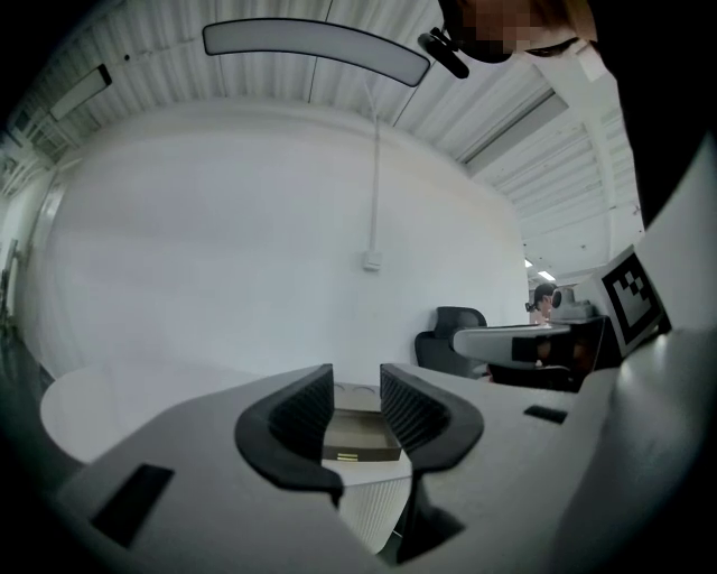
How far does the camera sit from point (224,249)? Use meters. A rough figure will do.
approximately 0.65 m
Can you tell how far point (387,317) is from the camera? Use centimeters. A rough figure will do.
approximately 84 cm
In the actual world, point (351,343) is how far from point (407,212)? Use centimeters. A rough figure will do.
approximately 86 cm
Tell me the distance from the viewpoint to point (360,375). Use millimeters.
approximately 745 mm
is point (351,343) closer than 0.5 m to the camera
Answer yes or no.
no
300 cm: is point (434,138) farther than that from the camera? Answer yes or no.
no
